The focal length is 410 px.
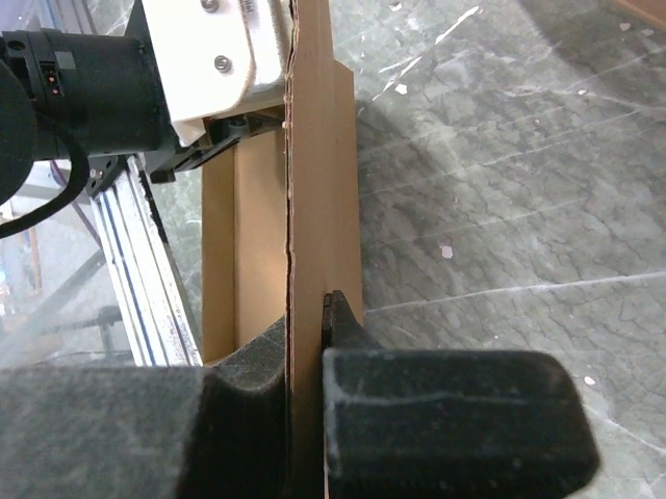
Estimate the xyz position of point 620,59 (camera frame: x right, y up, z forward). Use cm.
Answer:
(14.1, 9.4, 20.4)

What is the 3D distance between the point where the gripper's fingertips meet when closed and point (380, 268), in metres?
0.123

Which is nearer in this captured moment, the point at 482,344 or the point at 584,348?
the point at 584,348

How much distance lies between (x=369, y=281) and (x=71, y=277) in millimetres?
426

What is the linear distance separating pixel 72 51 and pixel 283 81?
107mm

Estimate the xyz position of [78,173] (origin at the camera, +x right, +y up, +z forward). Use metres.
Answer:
(-0.116, 0.033, 0.179)

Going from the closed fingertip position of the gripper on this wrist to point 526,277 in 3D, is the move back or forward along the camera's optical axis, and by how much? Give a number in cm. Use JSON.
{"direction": "forward", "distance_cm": 7.2}

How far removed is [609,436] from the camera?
0.197 meters

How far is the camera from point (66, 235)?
1.705 ft

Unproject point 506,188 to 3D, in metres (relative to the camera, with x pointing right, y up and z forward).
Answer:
(0.093, 0.033, 0.230)

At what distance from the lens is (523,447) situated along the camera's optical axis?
0.029 meters

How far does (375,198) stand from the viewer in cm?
27.5

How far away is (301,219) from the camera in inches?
3.79

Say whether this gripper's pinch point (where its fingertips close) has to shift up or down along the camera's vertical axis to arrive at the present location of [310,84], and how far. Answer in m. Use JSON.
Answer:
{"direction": "up", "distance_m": 0.058}

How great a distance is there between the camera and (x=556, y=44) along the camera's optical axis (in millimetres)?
221

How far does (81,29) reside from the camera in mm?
511

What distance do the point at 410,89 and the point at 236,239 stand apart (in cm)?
16.9

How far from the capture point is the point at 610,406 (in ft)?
0.649

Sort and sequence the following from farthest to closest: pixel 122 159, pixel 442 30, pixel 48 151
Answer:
1. pixel 122 159
2. pixel 442 30
3. pixel 48 151

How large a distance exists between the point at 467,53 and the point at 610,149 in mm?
100

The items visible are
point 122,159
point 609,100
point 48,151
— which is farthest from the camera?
point 122,159

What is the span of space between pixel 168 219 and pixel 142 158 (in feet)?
0.272

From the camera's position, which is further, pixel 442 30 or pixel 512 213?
pixel 442 30

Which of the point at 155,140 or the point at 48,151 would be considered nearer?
the point at 48,151

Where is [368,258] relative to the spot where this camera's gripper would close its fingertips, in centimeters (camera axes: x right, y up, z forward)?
(2.2, 0.9, 12.4)

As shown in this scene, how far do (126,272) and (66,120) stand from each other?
0.901ft

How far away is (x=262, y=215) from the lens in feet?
1.006
